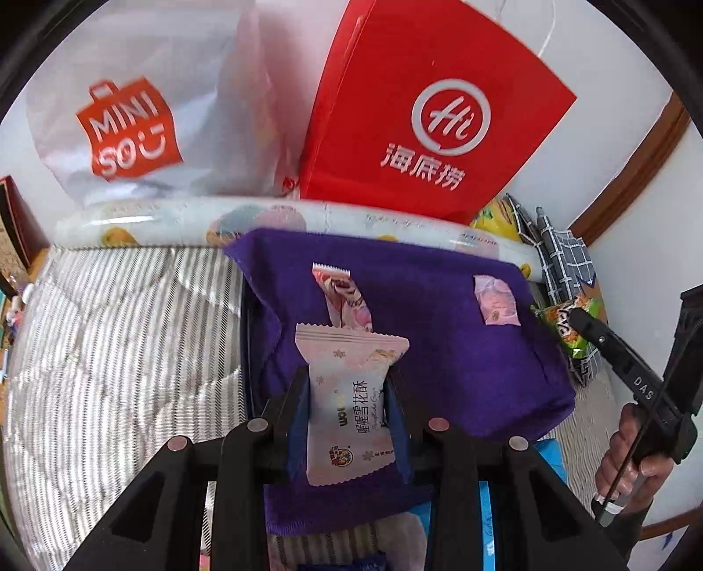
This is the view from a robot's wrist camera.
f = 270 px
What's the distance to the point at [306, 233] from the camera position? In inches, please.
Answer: 8.4 inches.
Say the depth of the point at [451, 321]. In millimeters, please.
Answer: 255 millimeters.
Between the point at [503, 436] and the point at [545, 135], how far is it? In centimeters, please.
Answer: 31.8 centimeters.
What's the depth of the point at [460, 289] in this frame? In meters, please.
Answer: 0.284 meters.
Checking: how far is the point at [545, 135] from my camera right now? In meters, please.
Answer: 0.193 meters.
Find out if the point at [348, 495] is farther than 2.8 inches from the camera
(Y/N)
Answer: Y.
